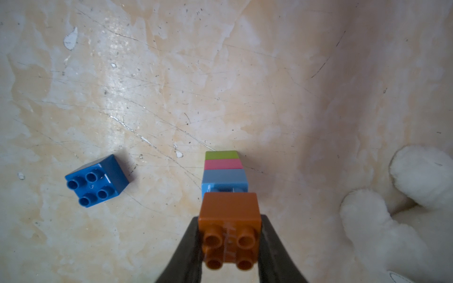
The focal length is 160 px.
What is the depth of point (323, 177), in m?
0.183
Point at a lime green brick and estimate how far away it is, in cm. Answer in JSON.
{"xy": [230, 154], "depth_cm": 15.1}
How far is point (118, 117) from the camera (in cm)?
14.3
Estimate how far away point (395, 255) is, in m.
0.145
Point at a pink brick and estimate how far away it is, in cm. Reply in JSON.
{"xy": [213, 164], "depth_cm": 13.2}
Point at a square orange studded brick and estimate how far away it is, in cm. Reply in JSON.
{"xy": [230, 217], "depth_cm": 8.1}
